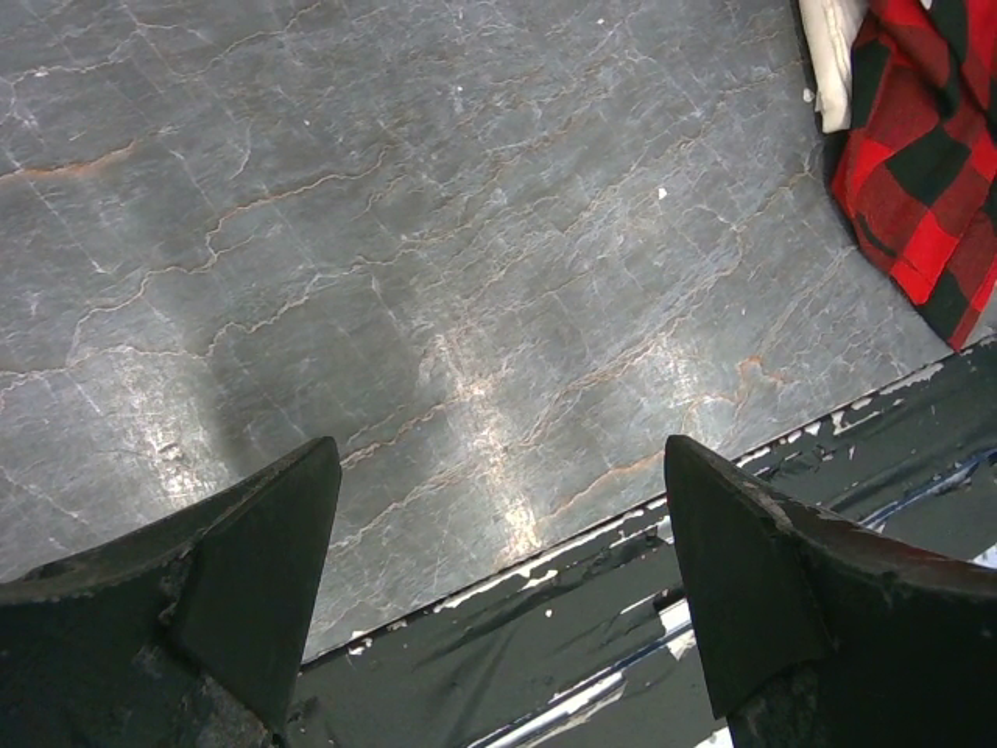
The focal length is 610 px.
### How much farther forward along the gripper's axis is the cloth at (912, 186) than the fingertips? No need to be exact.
Still 7 inches.

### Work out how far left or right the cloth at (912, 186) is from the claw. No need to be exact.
8 inches to the right, approximately.

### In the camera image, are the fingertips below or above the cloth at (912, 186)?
In the camera image, the fingertips are below the cloth at (912, 186).

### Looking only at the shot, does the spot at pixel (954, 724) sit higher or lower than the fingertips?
The spot at pixel (954, 724) is lower in the shot.

